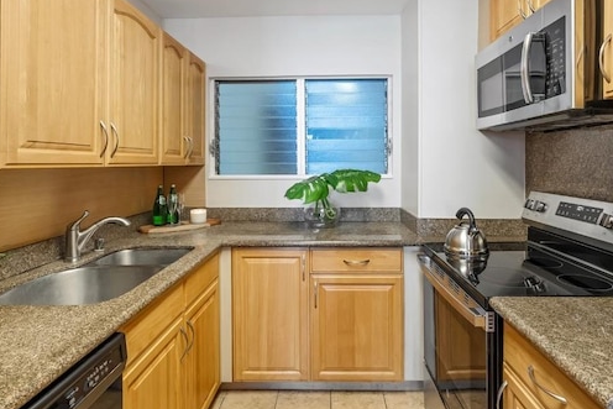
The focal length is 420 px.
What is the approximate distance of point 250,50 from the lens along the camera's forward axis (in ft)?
10.1

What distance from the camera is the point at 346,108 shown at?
312 cm

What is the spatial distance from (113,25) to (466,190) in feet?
6.57

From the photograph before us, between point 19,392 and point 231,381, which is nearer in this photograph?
point 19,392

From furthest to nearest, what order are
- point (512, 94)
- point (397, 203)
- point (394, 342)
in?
point (397, 203) > point (394, 342) > point (512, 94)

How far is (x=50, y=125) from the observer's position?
4.62 feet

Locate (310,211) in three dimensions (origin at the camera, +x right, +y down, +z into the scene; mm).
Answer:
(35, 53, 2967)

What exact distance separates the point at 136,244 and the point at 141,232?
1.37 ft

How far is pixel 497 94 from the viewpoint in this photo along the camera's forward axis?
6.45 feet

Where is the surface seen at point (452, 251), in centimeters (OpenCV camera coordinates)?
(69, 22, 192)

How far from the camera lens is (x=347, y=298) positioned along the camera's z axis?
2391 mm

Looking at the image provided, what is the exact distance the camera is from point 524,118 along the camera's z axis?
1675mm

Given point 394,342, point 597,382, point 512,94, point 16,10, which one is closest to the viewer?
point 597,382

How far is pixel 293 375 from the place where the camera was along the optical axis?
244 centimetres

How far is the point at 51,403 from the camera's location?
35.9 inches

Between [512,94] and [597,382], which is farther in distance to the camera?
[512,94]

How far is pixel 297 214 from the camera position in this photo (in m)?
3.09

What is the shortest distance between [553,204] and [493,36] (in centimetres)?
96

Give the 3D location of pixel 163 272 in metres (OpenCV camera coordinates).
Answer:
(-0.56, 0.27, 1.67)

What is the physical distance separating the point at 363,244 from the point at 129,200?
1.52 meters

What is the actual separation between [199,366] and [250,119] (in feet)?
6.05

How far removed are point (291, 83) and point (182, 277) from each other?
1.92 meters

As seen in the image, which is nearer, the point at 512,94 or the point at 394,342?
the point at 512,94
